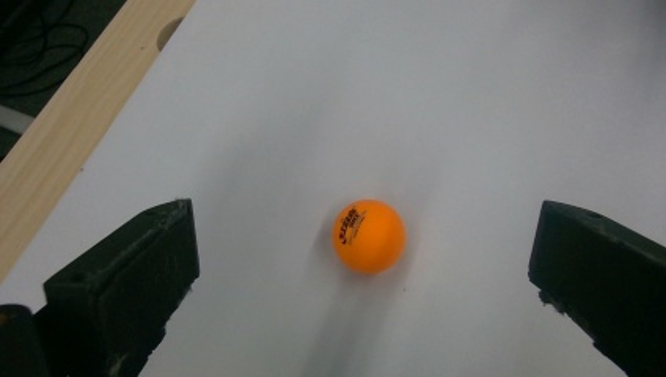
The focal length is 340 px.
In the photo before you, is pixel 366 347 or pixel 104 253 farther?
pixel 366 347

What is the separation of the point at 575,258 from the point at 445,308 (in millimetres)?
142

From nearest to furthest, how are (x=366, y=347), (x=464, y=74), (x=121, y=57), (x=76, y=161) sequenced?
1. (x=366, y=347)
2. (x=464, y=74)
3. (x=76, y=161)
4. (x=121, y=57)

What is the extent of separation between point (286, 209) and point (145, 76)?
0.183m

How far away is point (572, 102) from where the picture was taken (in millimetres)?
232

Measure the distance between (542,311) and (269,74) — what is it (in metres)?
0.250

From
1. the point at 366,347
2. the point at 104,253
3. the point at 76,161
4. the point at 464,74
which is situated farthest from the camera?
the point at 76,161

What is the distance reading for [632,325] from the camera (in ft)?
0.185

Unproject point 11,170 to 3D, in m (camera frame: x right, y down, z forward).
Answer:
(-0.275, -0.016, 0.290)

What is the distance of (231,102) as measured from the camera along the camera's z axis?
0.271m

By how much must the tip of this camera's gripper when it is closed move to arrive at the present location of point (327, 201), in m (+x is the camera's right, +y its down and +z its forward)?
(-0.013, 0.001, 0.116)

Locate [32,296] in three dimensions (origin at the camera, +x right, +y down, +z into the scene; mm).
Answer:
(-207, 74, 233)

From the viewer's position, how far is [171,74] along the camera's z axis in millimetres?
291

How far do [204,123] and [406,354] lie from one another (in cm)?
21.6

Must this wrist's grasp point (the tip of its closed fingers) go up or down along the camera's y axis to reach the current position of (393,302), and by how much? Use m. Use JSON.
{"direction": "down", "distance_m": 0.059}

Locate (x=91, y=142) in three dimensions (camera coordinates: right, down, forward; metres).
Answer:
(-0.206, -0.040, 0.289)

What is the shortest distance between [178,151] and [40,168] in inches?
5.22

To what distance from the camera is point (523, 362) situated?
0.594 ft

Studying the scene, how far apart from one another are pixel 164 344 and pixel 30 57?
1691 millimetres

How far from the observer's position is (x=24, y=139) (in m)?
0.301

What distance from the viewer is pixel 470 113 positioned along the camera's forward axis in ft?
0.786

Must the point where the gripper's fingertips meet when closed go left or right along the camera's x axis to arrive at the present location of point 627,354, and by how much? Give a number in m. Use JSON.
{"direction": "right", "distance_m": 0.041}

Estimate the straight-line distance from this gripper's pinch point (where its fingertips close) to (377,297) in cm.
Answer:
10.7

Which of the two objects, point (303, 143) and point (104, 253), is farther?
point (303, 143)

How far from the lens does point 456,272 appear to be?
0.202 meters

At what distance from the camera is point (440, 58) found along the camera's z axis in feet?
0.854
